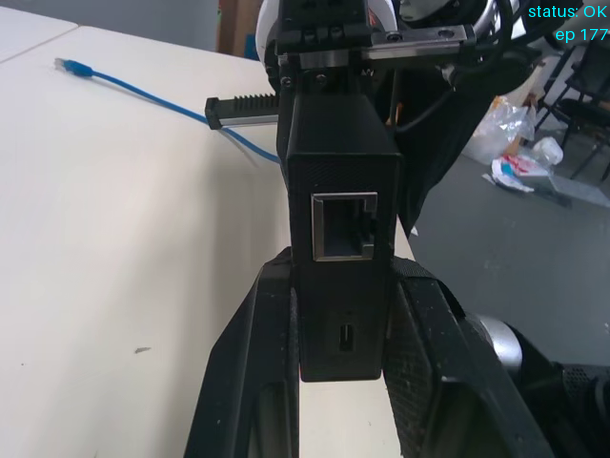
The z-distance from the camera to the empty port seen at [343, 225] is 7.6 cm.
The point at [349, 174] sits 7.4 cm from the camera.
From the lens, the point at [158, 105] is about 38.4 cm away.
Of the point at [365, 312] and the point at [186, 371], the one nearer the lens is the point at [365, 312].
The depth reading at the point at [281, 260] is 8.8 cm.
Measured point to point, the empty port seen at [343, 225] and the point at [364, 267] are 1.0 cm apart.
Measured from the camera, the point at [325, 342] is 8.5 cm away.
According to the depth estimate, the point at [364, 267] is 7.9 cm from the camera.
